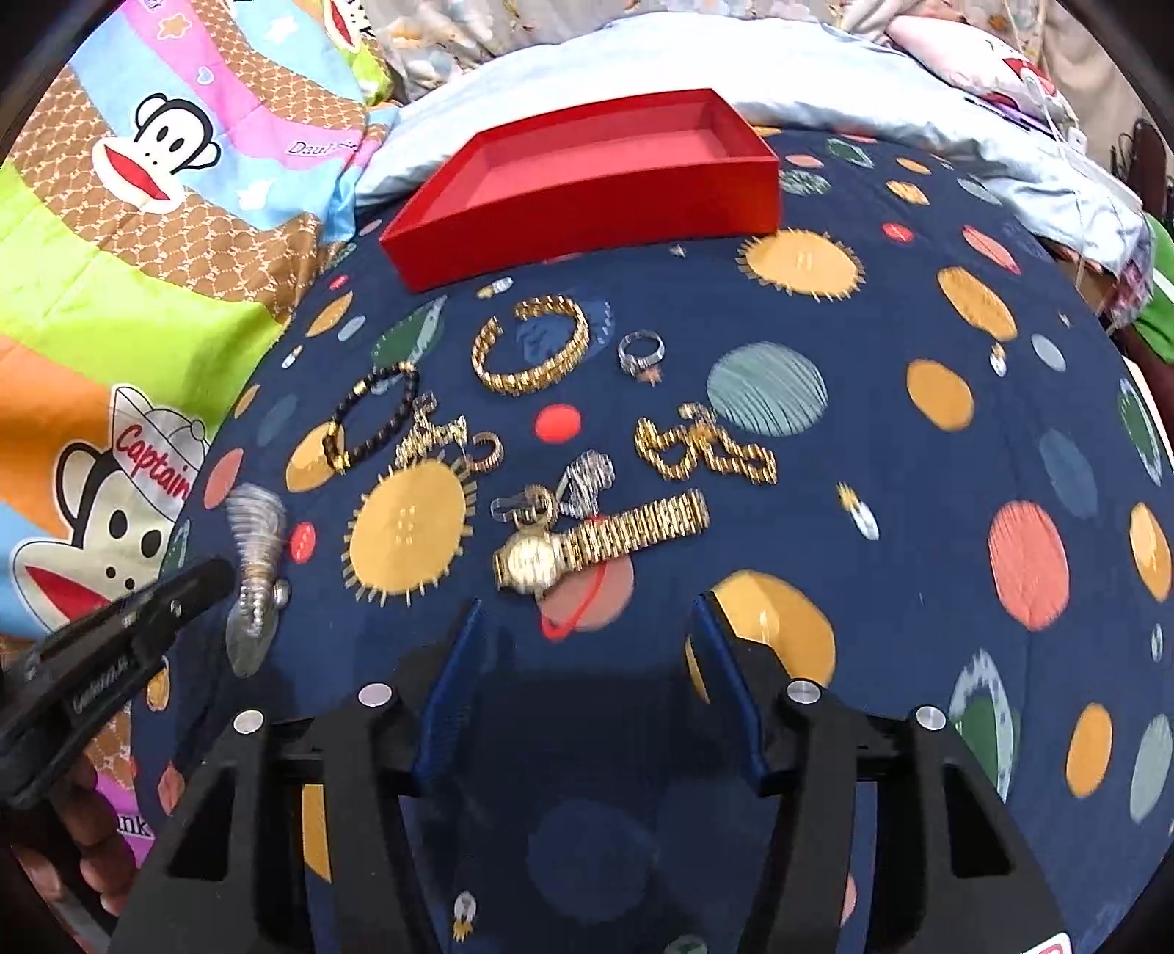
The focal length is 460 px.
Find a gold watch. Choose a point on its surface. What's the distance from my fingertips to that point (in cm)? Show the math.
Where the fingertips would meet: at (593, 619), depth ≈ 12.9 cm
Gold watch: at (536, 558), depth ≈ 15.5 cm
Forward = object depth - fingertip depth = 15.5 - 12.9 = 2.6 cm
Right of the fingertips ≈ -2.0 cm
Down from the fingertips ≈ -1.4 cm
Straight-line distance = √(forward² + right² + down²) = √(2.6² + (-2.0)² + (-1.4)²) = 3.6 cm
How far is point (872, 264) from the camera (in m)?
0.192
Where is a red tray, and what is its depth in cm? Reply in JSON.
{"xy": [662, 166], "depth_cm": 18.9}
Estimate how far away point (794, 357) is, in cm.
17.5
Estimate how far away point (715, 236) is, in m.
0.226
